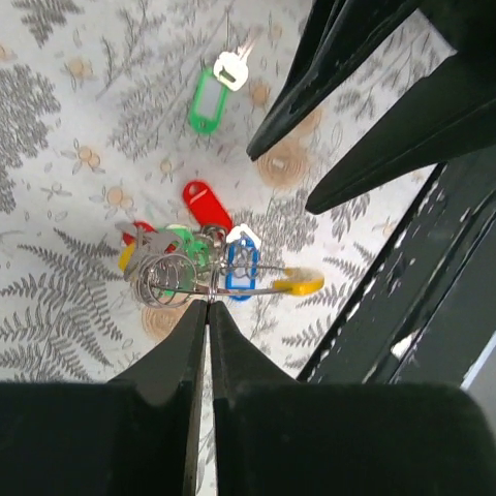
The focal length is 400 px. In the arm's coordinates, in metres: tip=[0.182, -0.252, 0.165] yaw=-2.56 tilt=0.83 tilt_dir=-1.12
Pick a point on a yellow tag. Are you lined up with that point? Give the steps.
Yellow tag: pixel (306, 281)
Spot straight below the gripper: (180, 269)
Offset right in the picture ≈ 0.099 m
Offset up in the picture ≈ -0.012 m
Picture right, in the arm's axes = (cos(yaw), sin(yaw)) = (cos(-2.56), sin(-2.56)) = (-0.836, -0.549)
Picture up, in the arm's axes = (-sin(yaw), cos(yaw)) = (0.549, -0.836)
Move = offset right · picture right + offset up · picture up = 0.099 · (-0.836, -0.549) + (-0.012) · (0.549, -0.836) = (-0.089, -0.044) m
Target = tip + move = (0.182, -0.252) + (-0.089, -0.044) = (0.093, -0.296) m
Length of the move = √((-0.089)² + (-0.044)²) = 0.099 m
Lined up (within 0.02 m)? 0.099 ≥ 0.02, so no
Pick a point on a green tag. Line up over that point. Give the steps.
Green tag: pixel (207, 109)
Spot straight below the gripper: (180, 269)
Offset right in the picture ≈ 0.021 m
Offset up in the picture ≈ 0.117 m
Picture right, in the arm's axes = (cos(yaw), sin(yaw)) = (cos(-2.56), sin(-2.56)) = (-0.836, -0.549)
Picture up, in the arm's axes = (-sin(yaw), cos(yaw)) = (0.549, -0.836)
Move = offset right · picture right + offset up · picture up = 0.021 · (-0.836, -0.549) + 0.117 · (0.549, -0.836) = (0.047, -0.109) m
Target = tip + move = (0.182, -0.252) + (0.047, -0.109) = (0.229, -0.361) m
Length of the move = √(0.047² + (-0.109)²) = 0.119 m
Lined up already (within 0.02 m)? 0.119 ≥ 0.02, so no
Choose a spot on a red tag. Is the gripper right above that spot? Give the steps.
Red tag: pixel (199, 198)
Spot straight below the gripper: (180, 269)
Offset right in the picture ≈ 0.015 m
Offset up in the picture ≈ 0.051 m
Picture right, in the arm's axes = (cos(yaw), sin(yaw)) = (cos(-2.56), sin(-2.56)) = (-0.836, -0.549)
Picture up, in the arm's axes = (-sin(yaw), cos(yaw)) = (0.549, -0.836)
Move = offset right · picture right + offset up · picture up = 0.015 · (-0.836, -0.549) + 0.051 · (0.549, -0.836) = (0.015, -0.051) m
Target = tip + move = (0.182, -0.252) + (0.015, -0.051) = (0.197, -0.303) m
Length of the move = √(0.015² + (-0.051)²) = 0.053 m
Lined up (within 0.02 m)? 0.053 ≥ 0.02, so no
